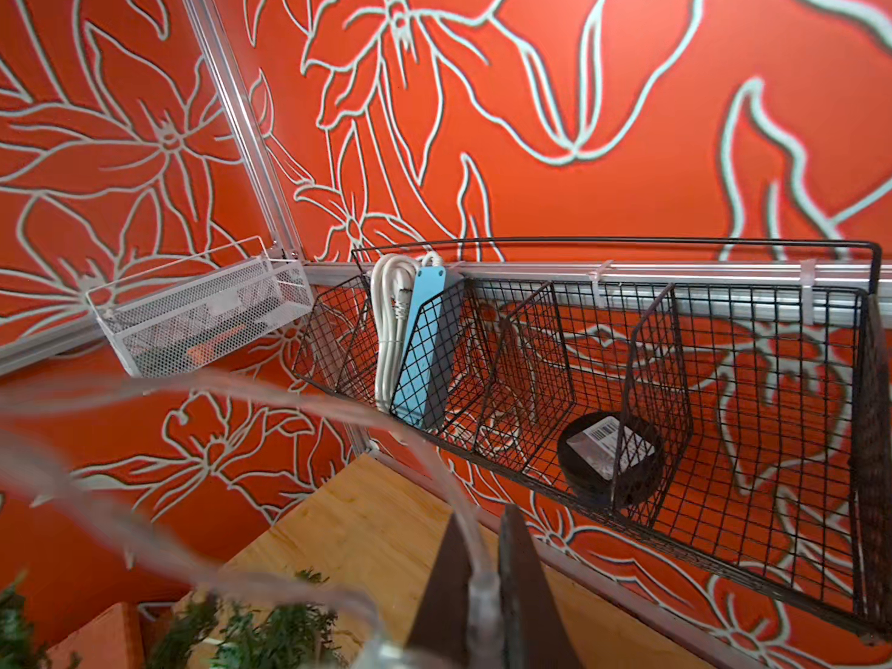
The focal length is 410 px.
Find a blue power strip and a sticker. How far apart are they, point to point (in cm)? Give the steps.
Blue power strip: pixel (421, 394), depth ≈ 41.5 cm
Sticker: pixel (594, 445), depth ≈ 33.0 cm
Offset in the image plane ≈ 15.6 cm
Depth offset = 41.5 - 33.0 = 8.5 cm
Straight-line distance = √(offset in the image plane² + depth offset²) = √(15.6² + 8.5²) = 17.8 cm
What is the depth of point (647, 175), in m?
0.33
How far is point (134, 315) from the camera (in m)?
0.61
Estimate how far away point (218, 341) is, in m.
0.60
